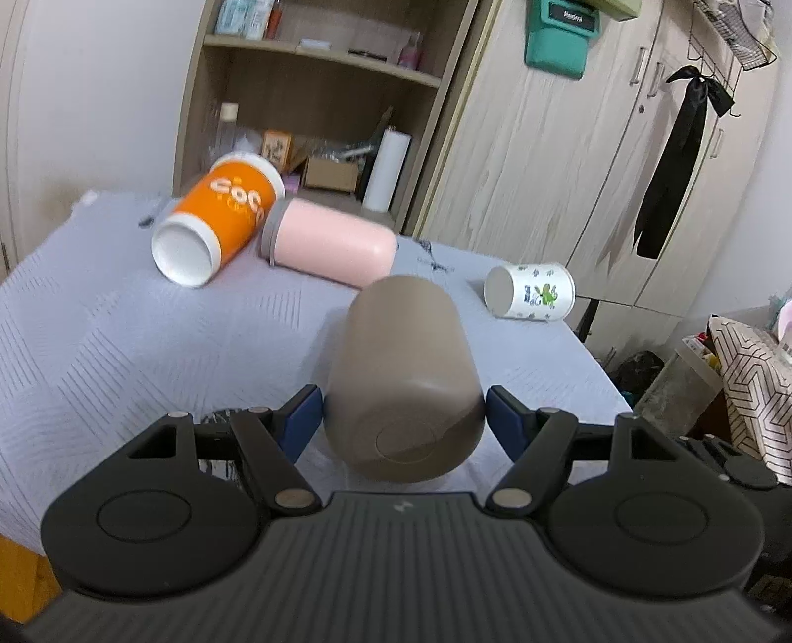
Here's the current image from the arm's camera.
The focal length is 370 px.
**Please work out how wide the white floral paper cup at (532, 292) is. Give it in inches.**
It measures about 2.4 in.

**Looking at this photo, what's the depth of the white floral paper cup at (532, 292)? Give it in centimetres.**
36.8 cm from the camera.

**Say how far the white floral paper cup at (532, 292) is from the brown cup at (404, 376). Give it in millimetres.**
Somewhere around 280 mm.

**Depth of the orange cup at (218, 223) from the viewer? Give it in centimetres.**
About 26.5 cm.

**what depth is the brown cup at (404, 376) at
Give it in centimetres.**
Estimated at 12.7 cm.

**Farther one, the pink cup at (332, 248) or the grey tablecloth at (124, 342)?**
The pink cup sits farther back.

